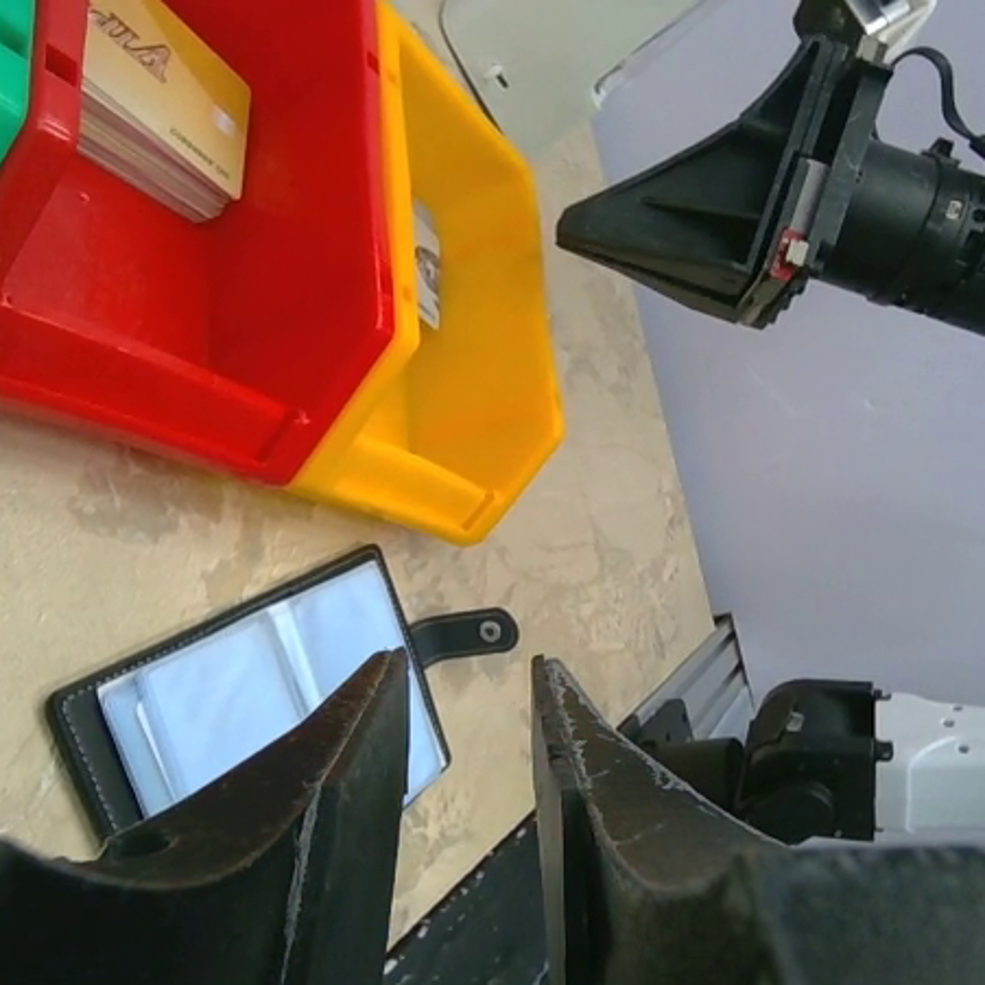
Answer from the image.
Question: What's the forward offset of the yellow bin near (453, 420) from the fingertips along the tool axis?
Answer: 21.8 cm.

Question: Should the hand be moved left or right to match up with the yellow bin near (453, 420)?
Answer: Left.

